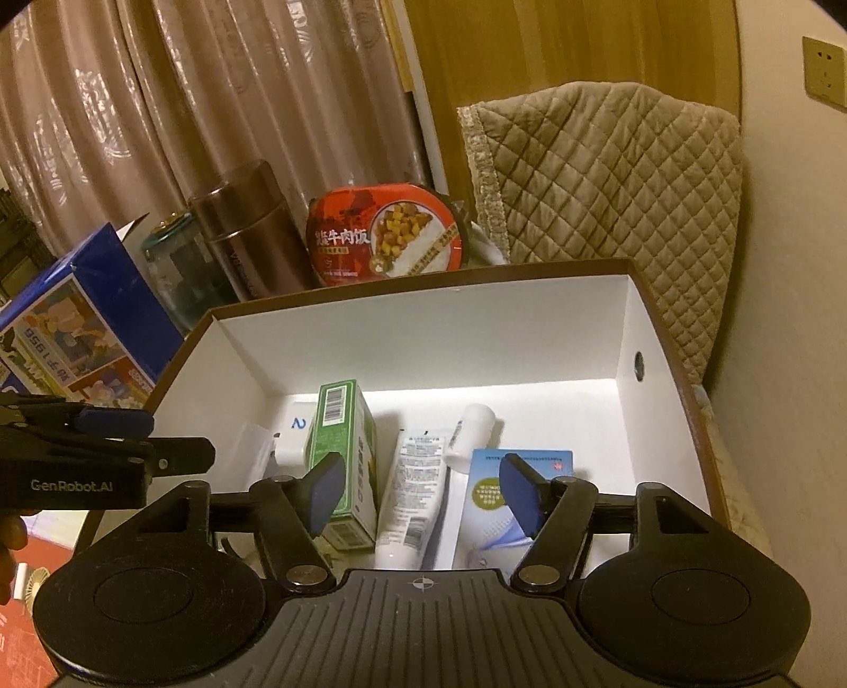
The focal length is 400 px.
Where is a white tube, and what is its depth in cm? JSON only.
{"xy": [413, 498], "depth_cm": 26.3}
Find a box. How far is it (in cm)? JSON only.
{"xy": [342, 426], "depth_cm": 26.2}
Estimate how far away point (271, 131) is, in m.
1.075
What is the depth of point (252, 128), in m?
1.089
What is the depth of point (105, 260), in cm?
27.9
